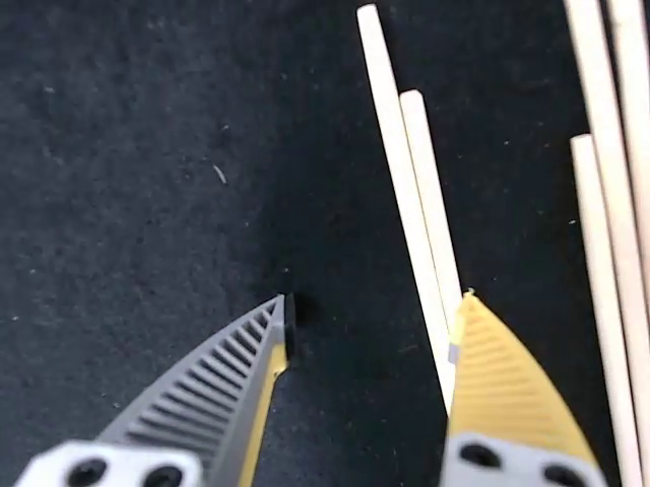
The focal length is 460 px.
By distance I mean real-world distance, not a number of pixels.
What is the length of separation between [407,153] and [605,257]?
60 millimetres

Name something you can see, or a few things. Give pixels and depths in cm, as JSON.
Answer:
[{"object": "black cloth", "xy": [122, 153], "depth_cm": 11.9}]

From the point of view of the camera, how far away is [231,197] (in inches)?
4.78

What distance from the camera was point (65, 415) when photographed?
144 millimetres

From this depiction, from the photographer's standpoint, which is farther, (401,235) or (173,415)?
(401,235)

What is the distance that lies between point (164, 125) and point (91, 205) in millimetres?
30

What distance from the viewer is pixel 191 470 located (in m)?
0.070

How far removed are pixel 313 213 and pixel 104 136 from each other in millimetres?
57

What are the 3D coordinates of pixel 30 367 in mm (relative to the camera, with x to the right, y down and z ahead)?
(-89, 37, 139)

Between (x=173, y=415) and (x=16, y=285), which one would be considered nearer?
(x=173, y=415)

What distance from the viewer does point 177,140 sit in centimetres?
11.7

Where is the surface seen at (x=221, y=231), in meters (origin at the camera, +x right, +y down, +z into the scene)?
(-0.028, -0.003, 0.124)

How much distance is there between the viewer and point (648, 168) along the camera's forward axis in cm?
11.5

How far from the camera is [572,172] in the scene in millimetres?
119

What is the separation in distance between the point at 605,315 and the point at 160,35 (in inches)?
5.42

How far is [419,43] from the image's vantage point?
4.33 inches

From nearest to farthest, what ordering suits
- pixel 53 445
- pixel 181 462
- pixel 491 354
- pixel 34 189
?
pixel 181 462
pixel 491 354
pixel 34 189
pixel 53 445

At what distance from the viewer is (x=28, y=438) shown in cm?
14.7
